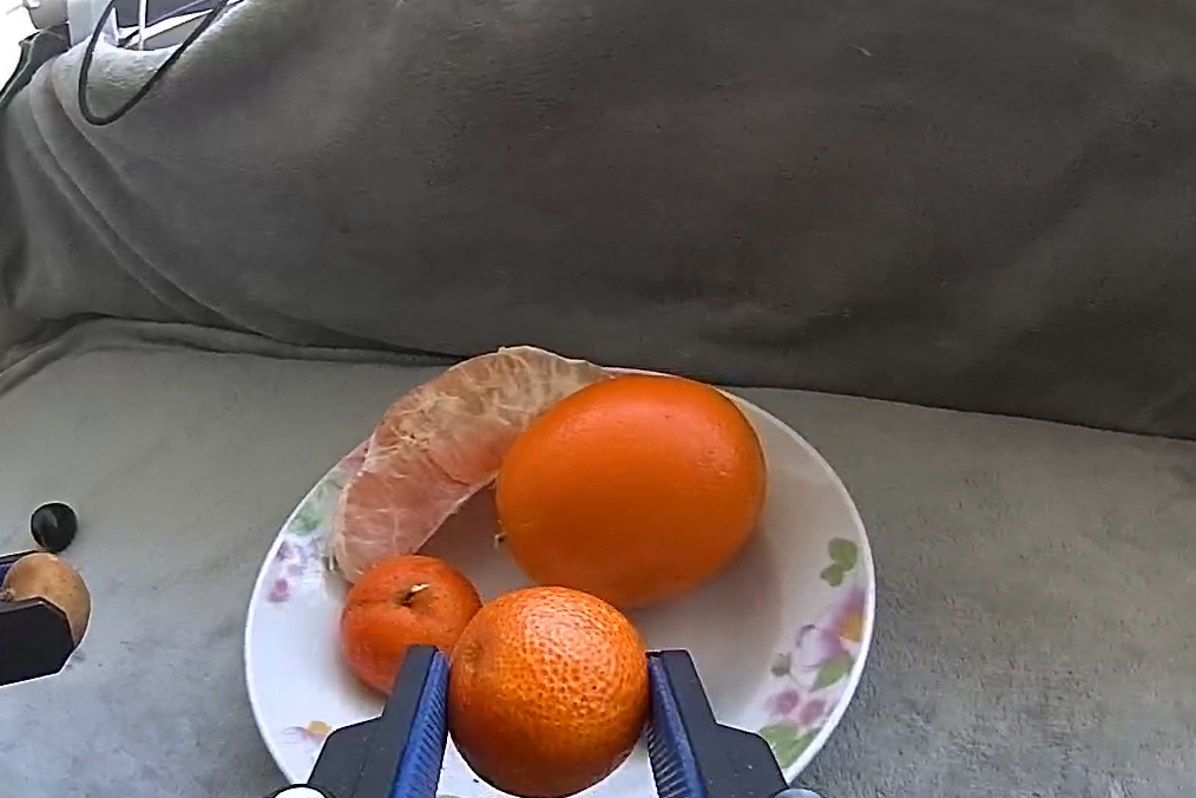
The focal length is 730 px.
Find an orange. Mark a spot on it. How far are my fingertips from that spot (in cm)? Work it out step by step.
Where the fingertips would meet: at (544, 685), depth ≈ 12.9 cm
Orange: at (629, 492), depth ≈ 18.1 cm
Ahead = object depth - fingertip depth = 18.1 - 12.9 = 5.2 cm
Right of the fingertips ≈ 2.1 cm
Down from the fingertips ≈ -3.5 cm
Distance = √(ahead² + right² + down²) = √(5.2² + 2.1² + (-3.5)²) = 6.6 cm
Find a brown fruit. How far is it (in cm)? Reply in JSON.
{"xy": [46, 577], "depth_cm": 15.1}
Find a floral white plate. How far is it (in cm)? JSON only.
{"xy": [780, 632], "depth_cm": 18.5}
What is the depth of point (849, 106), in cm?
19.4
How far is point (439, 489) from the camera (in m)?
0.223
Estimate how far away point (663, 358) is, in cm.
29.5
